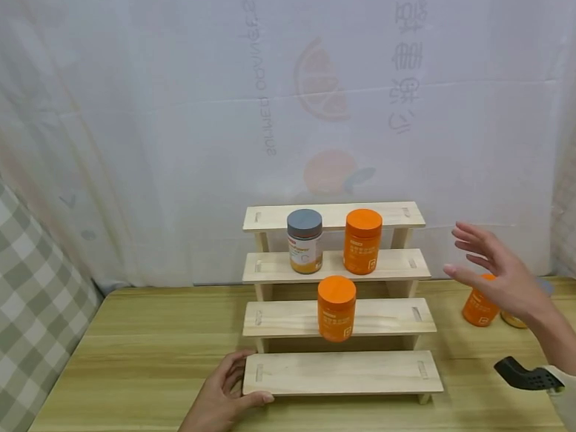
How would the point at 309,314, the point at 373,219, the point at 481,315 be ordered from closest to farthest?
the point at 373,219 < the point at 309,314 < the point at 481,315

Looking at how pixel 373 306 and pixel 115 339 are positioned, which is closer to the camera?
pixel 373 306

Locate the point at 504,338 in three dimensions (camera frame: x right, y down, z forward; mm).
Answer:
(391, 244, 616)

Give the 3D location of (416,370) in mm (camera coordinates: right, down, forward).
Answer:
(198, 262, 529)

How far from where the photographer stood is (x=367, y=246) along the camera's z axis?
506 mm

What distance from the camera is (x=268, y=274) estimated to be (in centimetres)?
56.5

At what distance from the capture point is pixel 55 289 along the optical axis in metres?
0.619

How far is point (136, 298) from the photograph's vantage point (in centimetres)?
74.6

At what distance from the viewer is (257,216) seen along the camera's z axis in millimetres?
594

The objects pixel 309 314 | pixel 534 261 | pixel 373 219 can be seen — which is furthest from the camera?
pixel 534 261

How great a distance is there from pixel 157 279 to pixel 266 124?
1.505ft

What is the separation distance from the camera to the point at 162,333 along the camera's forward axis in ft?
2.213

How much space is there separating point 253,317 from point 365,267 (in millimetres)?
202

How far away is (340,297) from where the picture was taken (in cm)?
46.2

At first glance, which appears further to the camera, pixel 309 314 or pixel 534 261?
pixel 534 261

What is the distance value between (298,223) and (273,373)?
0.872ft

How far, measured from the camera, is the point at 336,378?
531mm

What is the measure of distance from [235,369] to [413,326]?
0.296m

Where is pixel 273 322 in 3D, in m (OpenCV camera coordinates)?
(-0.023, 0.188, 0.553)

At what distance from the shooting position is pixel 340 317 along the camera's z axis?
471mm

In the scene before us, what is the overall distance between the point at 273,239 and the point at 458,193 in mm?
359

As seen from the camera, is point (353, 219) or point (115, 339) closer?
point (353, 219)

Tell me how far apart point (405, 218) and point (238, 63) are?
1.209 ft
